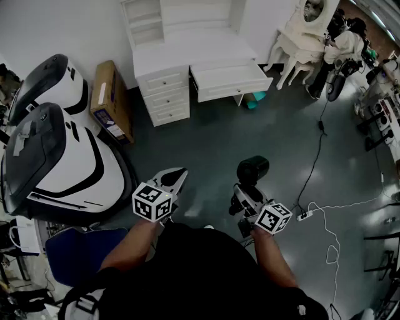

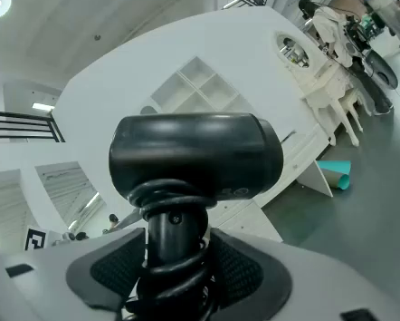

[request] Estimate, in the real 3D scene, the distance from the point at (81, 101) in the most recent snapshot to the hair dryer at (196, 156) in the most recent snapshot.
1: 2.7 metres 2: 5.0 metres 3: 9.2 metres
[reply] 1
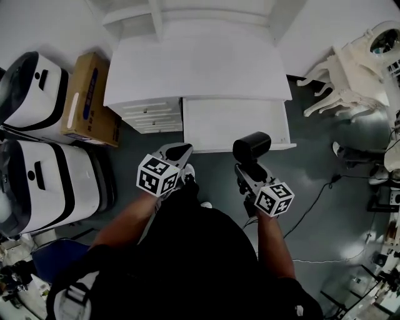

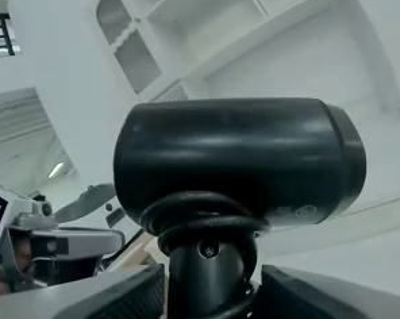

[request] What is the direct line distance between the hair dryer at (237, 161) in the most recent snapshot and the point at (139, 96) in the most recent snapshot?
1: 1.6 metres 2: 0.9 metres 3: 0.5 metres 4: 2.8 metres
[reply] 2
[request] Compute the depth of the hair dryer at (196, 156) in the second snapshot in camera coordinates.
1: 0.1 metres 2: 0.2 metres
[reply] 1
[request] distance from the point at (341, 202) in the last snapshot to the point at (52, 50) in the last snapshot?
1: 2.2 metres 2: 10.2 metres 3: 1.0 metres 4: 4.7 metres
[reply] 1
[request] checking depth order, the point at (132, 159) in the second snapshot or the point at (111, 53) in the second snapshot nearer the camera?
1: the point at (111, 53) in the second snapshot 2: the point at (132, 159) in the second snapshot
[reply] 2
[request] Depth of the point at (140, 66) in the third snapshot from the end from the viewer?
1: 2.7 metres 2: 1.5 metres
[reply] 2
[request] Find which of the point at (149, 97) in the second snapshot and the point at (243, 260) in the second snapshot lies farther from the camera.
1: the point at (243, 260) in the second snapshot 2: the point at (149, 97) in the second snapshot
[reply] 2
